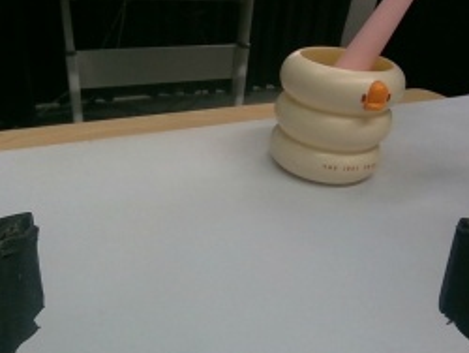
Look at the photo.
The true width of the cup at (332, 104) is nine centimetres.
